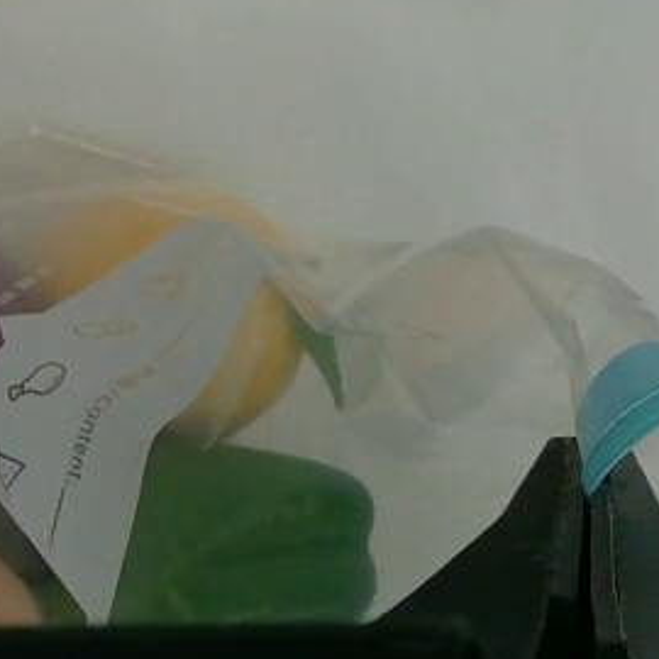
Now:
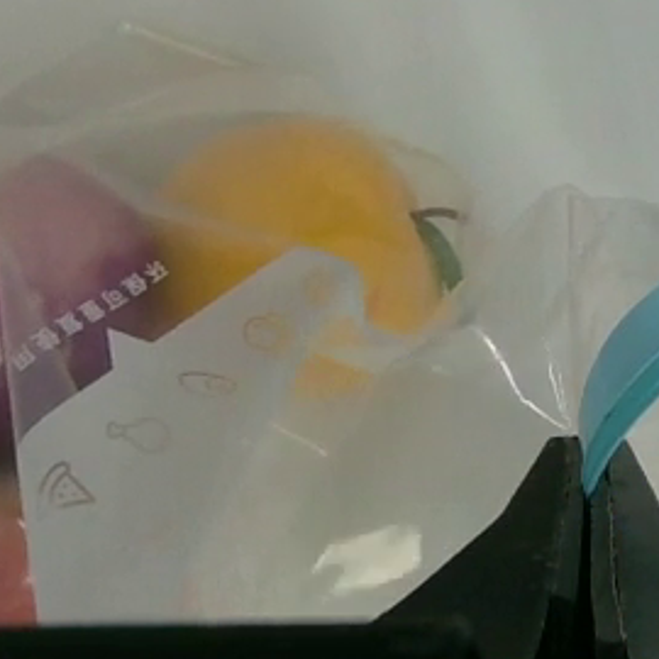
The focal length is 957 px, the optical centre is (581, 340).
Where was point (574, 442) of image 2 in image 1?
on the gripper
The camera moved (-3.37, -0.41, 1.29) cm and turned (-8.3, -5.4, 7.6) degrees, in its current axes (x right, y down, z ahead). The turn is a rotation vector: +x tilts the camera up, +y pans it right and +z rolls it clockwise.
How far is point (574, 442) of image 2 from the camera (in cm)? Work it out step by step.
Match in image 1: it moves with the camera, so can't triangulate
Depth by eye: about 14.5 cm
